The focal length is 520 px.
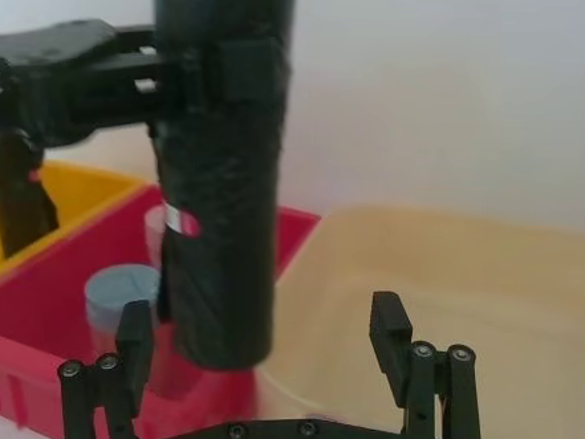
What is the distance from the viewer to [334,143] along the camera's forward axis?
497 millimetres

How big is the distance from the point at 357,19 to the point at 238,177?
1.035 feet

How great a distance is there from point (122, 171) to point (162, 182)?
0.423 metres

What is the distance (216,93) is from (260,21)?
0.084 ft

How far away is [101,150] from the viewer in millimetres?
581

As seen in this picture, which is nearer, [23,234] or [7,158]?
[7,158]

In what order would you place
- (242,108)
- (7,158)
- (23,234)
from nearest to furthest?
(242,108) < (7,158) < (23,234)

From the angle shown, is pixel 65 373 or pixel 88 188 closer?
pixel 65 373

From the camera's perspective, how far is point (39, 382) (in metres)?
0.262

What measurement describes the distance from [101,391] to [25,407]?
0.673 ft

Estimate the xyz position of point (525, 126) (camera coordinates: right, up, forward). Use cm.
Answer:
(18.8, 7.6, 43.8)

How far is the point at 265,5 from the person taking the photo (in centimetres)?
15.8

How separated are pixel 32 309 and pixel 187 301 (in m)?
0.210

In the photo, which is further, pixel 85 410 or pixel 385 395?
pixel 385 395

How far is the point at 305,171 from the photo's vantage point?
1.698 feet

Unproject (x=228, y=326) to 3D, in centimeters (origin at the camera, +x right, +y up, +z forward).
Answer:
(-2.6, -4.3, 20.7)

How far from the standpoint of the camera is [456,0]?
1.361 ft

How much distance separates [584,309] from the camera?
440mm

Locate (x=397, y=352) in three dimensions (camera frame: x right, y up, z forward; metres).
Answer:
(0.031, -0.039, 0.159)

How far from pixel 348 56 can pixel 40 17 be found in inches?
13.38

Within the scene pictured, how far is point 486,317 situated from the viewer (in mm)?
449

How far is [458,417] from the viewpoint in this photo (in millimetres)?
139

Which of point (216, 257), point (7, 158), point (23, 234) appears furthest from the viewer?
point (23, 234)
